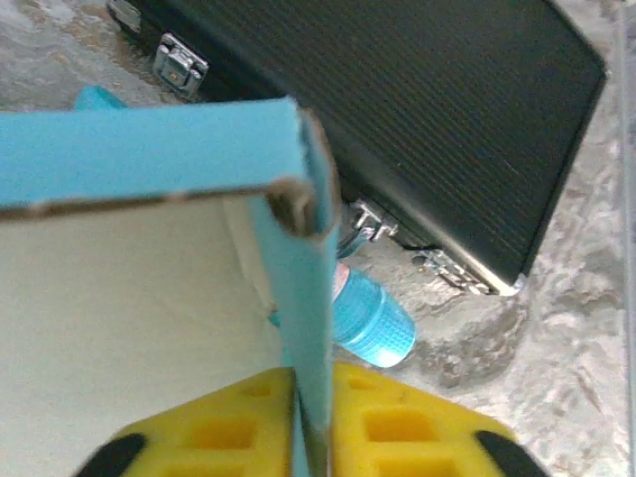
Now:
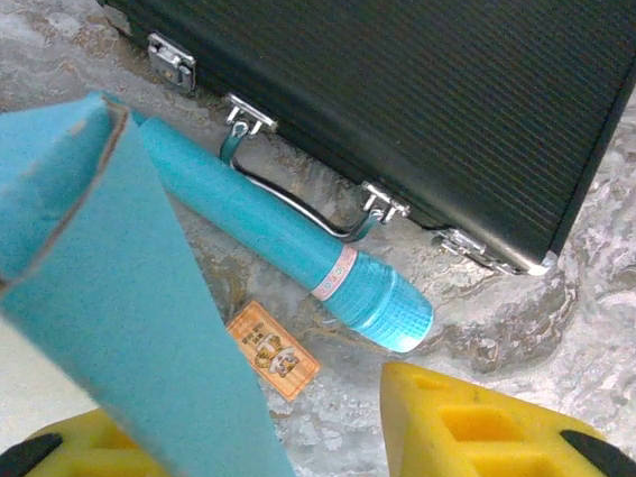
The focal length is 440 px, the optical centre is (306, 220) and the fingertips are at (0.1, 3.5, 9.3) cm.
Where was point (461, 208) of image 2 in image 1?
[447, 229]
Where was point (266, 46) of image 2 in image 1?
[283, 61]
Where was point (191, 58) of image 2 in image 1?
[205, 63]
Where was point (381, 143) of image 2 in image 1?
[383, 163]
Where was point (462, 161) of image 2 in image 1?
[451, 185]
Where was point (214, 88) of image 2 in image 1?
[215, 95]
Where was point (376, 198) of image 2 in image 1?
[368, 216]
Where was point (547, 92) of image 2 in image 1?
[520, 128]
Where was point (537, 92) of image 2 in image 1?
[510, 128]
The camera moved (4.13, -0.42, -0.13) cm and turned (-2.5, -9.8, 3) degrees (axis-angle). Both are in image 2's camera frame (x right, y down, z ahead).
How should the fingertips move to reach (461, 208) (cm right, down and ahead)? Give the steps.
Match in image 1: (447, 229)
Lens distortion: small
With the camera's turn undone = (447, 229) rotated by (2.5, 9.8, -3) degrees = (536, 200)
Disparity in x = 536 - 461 = 75 px
Pixels from centre = 536 - 306 = 230 px
Depth = (focal length * move right - pixels from centre * move ahead) / disparity = (440 * 4.13 - 230 * (-0.13)) / 75 = (1817.2 - (-29.9)) / 75 = 1847.1 / 75 = 24.6 cm
Right of the camera = (x - centre x) * depth / focal length = (461 - 306) * 24.6 / 440 = 8.7 cm
Down from the camera = (y - centre y) * depth / focal length = (208 - 220) * 24.6 / 440 = -0.7 cm
Offset = (right, down, depth) - fingertips = (8.7, -0.7, 24.6) - (0.1, 3.5, 9.3) = (8.6, -4.2, 15.3) cm
Between the fingers? no
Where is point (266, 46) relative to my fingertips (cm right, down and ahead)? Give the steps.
Match in image 1: (283, 61)
Lens distortion: small
With the camera's turn undone = (283, 61) rotated by (2.5, 9.8, -3) degrees = (350, 38)
Disparity in x = 350 - 266 = 84 px
Pixels from centre = 350 - 306 = 44 px
Depth = (focal length * move right - pixels from centre * move ahead) / disparity = (440 * 4.13 - 44 * (-0.13)) / 84 = (1817.2 - (-5.72)) / 84 = 1822.92 / 84 = 21.7 cm
Right of the camera = (x - centre x) * depth / focal length = (266 - 306) * 21.7 / 440 = -2.0 cm
Down from the camera = (y - centre y) * depth / focal length = (46 - 220) * 21.7 / 440 = -8.6 cm
Offset = (right, down, depth) - fingertips = (-2.0, -8.6, 21.7) - (0.1, 3.5, 9.3) = (-2.1, -12.1, 12.4) cm
Between the fingers? no
